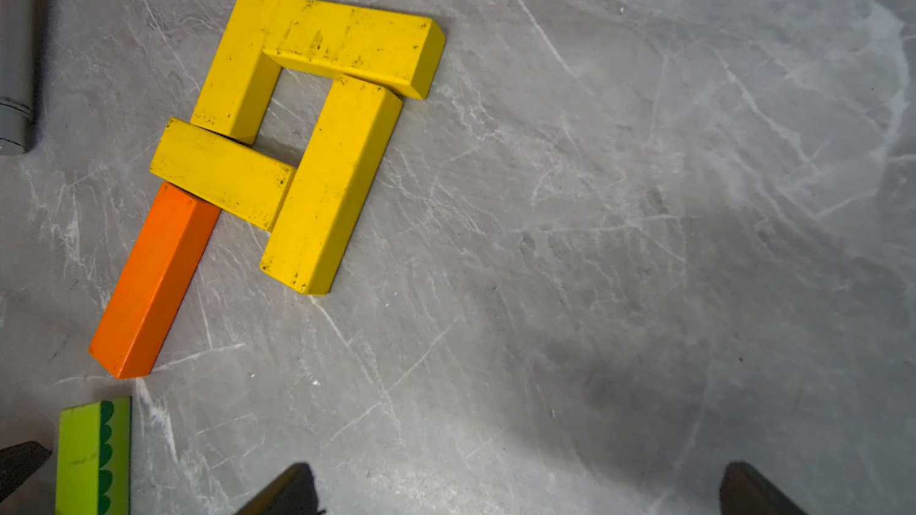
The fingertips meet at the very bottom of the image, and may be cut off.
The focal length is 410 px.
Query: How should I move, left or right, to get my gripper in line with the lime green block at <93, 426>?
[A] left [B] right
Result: A
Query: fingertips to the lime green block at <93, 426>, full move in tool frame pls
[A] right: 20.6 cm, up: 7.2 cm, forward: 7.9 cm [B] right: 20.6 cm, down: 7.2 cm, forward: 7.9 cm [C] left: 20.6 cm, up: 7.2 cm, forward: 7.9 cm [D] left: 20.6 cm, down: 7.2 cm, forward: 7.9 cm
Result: D
